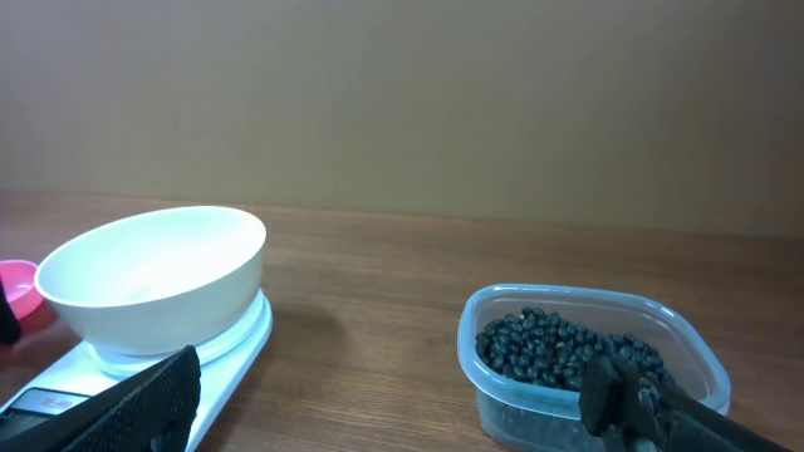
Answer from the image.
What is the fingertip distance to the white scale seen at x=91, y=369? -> 33.7 cm
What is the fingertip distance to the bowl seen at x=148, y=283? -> 37.7 cm
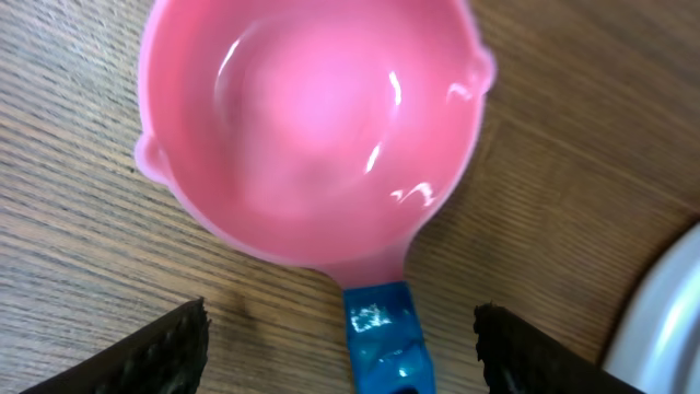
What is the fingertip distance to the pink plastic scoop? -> 6.4 cm
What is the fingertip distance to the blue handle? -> 1.7 cm
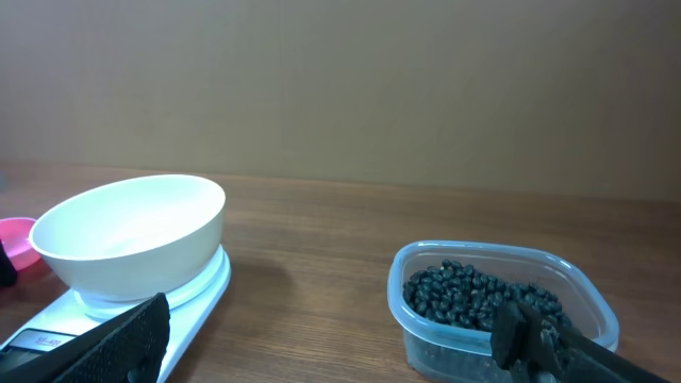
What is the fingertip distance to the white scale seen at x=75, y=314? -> 33.7 cm
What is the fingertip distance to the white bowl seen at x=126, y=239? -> 37.8 cm
